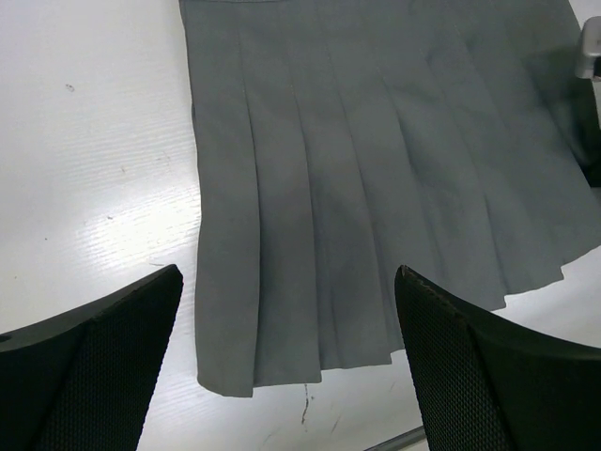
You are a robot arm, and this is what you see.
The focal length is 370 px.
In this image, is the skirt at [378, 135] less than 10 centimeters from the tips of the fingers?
No.
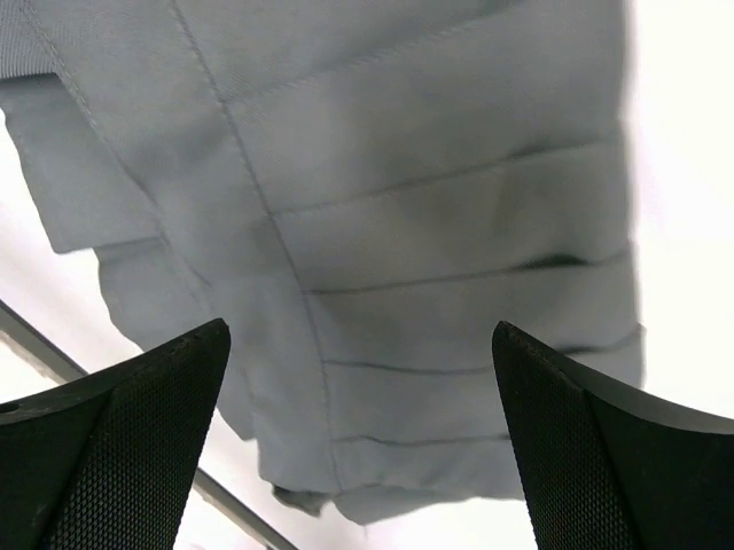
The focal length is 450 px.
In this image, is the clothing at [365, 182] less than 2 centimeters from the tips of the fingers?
No.
